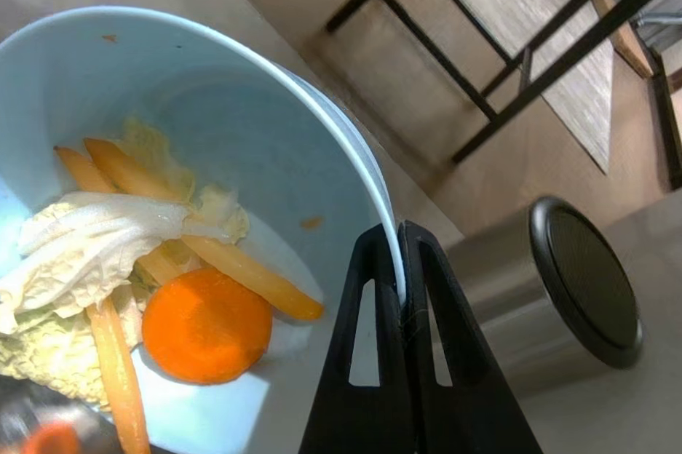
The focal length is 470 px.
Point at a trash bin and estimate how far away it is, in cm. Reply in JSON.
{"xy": [541, 276], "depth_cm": 45.6}
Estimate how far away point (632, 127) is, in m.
2.24
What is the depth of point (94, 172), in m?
0.15
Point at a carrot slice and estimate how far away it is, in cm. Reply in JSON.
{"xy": [208, 318], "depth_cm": 16.0}
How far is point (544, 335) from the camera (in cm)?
47.3
